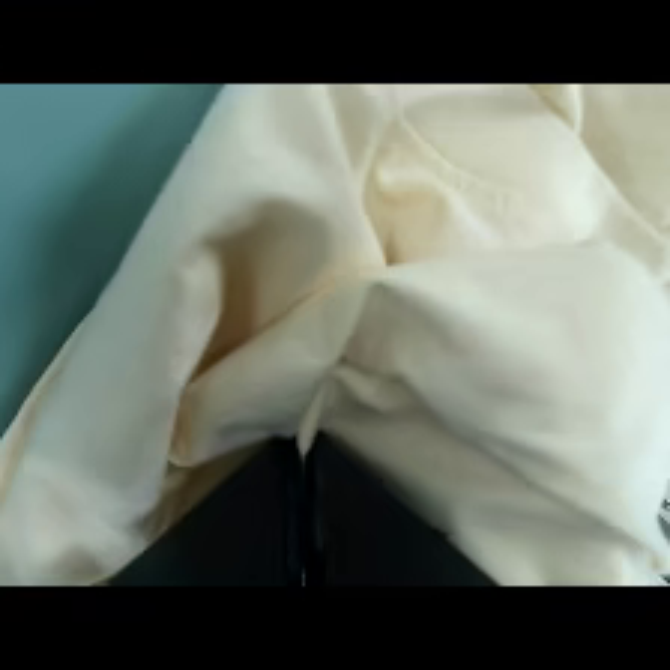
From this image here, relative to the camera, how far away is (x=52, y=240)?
5.26 inches

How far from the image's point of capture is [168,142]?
0.14 m

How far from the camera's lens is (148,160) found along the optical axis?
0.14 metres

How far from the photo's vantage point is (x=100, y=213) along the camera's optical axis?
0.14m

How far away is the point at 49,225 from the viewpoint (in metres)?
0.13

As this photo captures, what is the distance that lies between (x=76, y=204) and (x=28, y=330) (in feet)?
0.09

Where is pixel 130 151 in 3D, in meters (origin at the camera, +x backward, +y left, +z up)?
(-0.138, 0.035, 0.038)

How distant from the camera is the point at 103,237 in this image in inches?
5.56

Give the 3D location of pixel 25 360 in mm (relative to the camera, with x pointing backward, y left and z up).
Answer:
(-139, 56, -3)

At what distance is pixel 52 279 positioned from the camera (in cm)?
13.7

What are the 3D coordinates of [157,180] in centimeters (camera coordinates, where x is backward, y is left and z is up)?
(-14.4, 3.1, 3.3)

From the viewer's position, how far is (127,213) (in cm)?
14.3

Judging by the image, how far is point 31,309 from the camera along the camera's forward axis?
13.6cm
